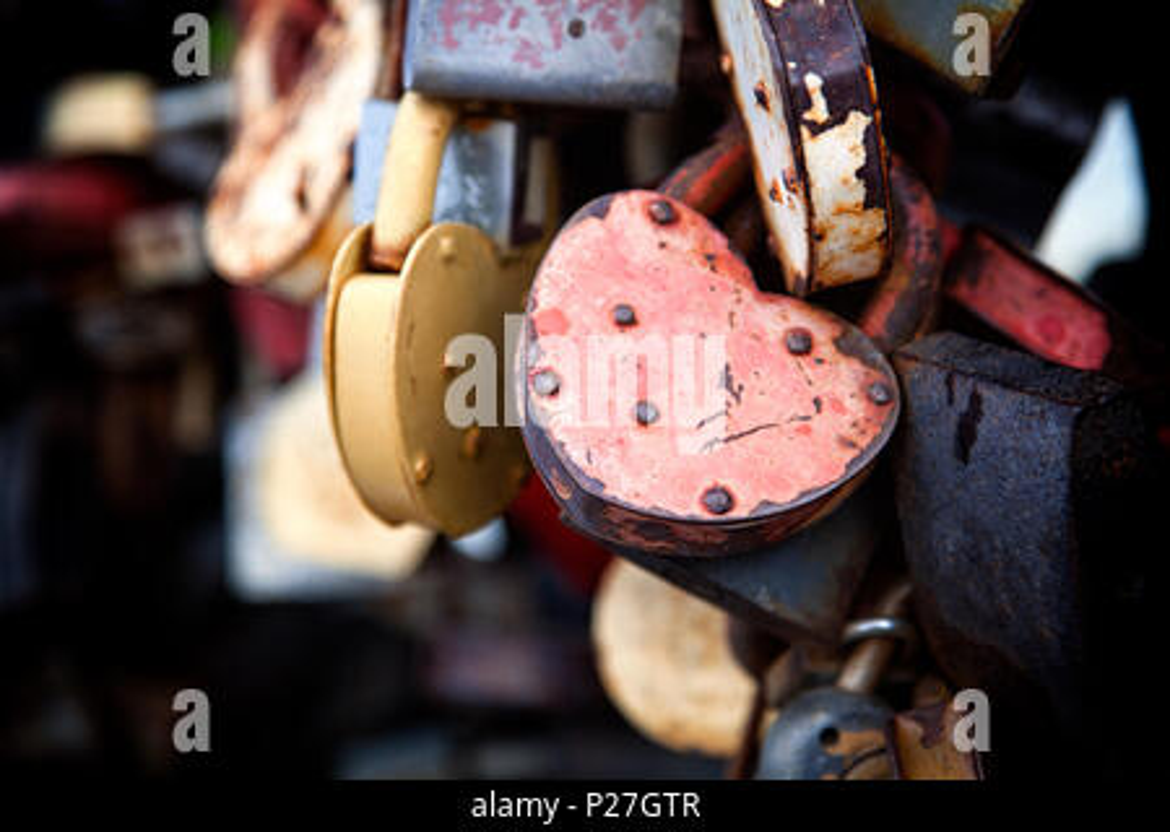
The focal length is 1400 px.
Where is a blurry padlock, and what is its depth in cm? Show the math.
Pixel: (427, 344)
Opposite edges: (417, 94), (432, 526)
Span in the image = √((432 − 417)² + (526 − 94)²) = 432 px
Real span ≈ 9.4 cm
Depth = focal length × real span ÷ span in the image = 1400 × 9.4 ÷ 432 = 30.5 cm
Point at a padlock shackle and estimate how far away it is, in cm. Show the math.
Pixel: (409, 178)
Opposite edges: (386, 269), (430, 100)
Span in the image = √((430 − 386)² + (269 − 100)²) = 175 px
Real span ≈ 3.8 cm
Depth = focal length × real span ÷ span in the image = 1400 × 3.8 ÷ 175 = 30.4 cm
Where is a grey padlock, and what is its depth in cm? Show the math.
Pixel: (841, 713)
Opposite edges: (799, 778), (908, 586)
Span in the image = √((908 − 799)² + (778 − 586)²) = 221 px
Real span ≈ 4.8 cm
Depth = focal length × real span ÷ span in the image = 1400 × 4.8 ÷ 221 = 30.4 cm
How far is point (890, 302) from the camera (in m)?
0.289
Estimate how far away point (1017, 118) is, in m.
0.360
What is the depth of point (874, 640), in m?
0.312
